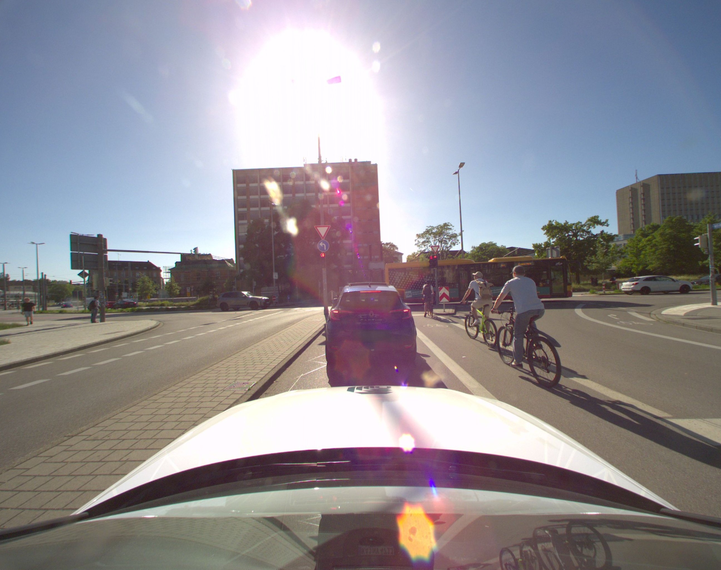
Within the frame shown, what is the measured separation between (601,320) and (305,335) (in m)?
10.8

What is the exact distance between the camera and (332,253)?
55.9 metres

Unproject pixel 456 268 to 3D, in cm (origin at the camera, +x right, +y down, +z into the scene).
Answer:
(629, -103, 1862)

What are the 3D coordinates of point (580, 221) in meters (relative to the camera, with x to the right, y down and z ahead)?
(37.23, -10.60, 46.67)

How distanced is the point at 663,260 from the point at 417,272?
174ft

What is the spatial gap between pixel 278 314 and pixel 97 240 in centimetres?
1470

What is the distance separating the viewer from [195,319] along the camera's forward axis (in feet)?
56.5

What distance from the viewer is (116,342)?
944cm

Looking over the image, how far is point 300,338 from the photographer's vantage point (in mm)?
7291

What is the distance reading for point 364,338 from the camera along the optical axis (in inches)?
193

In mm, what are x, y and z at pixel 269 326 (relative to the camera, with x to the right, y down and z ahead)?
(-3881, 1710, 10846)

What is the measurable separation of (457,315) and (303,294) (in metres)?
48.7

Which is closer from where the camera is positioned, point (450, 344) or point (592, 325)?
point (450, 344)

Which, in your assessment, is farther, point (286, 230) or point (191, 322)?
point (286, 230)

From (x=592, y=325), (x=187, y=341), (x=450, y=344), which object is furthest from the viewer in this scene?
(x=592, y=325)

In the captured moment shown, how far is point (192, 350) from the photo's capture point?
23.3ft

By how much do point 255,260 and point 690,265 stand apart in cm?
7532

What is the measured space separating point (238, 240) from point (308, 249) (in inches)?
1575

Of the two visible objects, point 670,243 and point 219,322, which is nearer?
point 219,322

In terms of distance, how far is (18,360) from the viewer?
266 inches

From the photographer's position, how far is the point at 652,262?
48.6 meters

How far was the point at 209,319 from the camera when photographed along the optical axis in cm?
1644

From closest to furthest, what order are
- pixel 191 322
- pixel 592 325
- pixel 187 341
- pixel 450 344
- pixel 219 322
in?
1. pixel 450 344
2. pixel 187 341
3. pixel 592 325
4. pixel 219 322
5. pixel 191 322
